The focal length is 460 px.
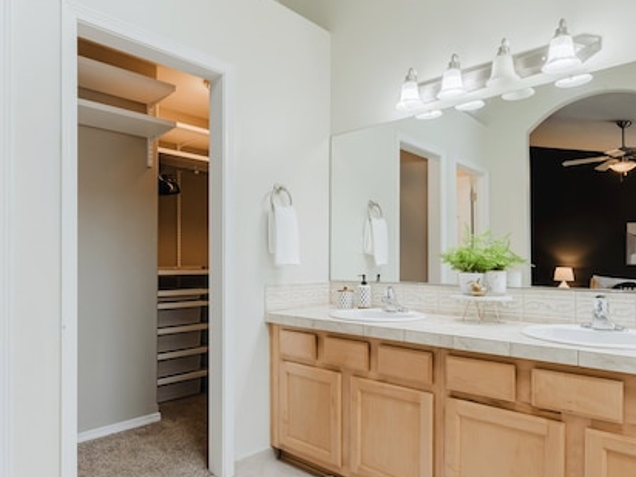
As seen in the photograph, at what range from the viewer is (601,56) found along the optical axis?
222 cm

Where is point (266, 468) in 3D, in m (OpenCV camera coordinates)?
(-0.29, 1.26, 2.45)

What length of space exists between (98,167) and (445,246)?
2154mm

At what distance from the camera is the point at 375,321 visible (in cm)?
223

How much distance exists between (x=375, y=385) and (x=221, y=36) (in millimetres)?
1912

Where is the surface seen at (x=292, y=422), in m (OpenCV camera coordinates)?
(-0.15, 1.01, 2.49)

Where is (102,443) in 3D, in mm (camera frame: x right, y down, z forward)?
(-1321, 1259, 2654)

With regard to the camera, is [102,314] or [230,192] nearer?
[230,192]

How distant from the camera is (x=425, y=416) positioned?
198cm

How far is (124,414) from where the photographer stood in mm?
2905

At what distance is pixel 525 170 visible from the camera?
2434 mm

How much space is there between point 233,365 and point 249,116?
134cm

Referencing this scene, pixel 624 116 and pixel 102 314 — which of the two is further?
pixel 102 314

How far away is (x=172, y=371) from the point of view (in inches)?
143

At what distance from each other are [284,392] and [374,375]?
62 cm

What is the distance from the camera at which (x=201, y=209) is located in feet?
15.3

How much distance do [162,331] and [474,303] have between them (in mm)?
2271

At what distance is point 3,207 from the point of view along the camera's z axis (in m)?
1.56

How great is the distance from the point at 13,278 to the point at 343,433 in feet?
5.35

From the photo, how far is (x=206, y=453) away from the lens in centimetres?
259

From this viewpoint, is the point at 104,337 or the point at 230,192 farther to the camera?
the point at 104,337
